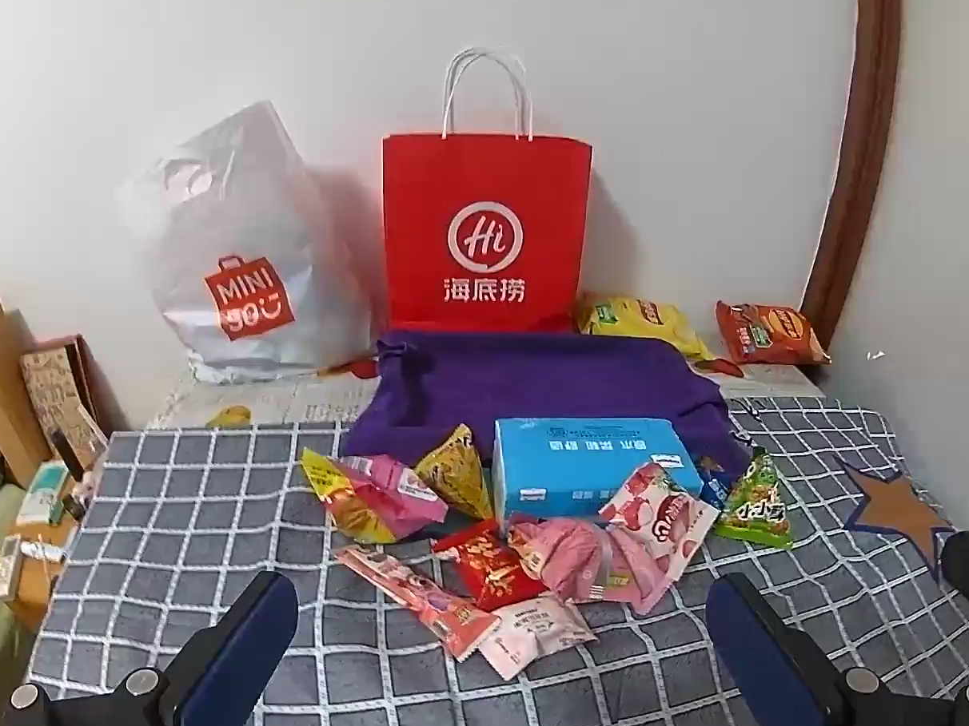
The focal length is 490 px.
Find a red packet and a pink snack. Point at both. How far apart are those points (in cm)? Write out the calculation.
Red packet: pixel (492, 571), depth ≈ 32.6 cm
Pink snack: pixel (402, 499), depth ≈ 32.8 cm
Difference in the image plane ≈ 7.8 cm
Depth difference = 32.8 - 32.6 = 0.2 cm
Distance = √(difference in the image plane² + depth difference²) = √(7.8² + 0.2²) = 7.8 cm
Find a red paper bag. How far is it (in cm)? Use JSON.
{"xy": [482, 214], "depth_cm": 50.8}
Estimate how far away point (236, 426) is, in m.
0.440
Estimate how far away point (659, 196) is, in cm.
60.7
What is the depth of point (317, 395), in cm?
52.2
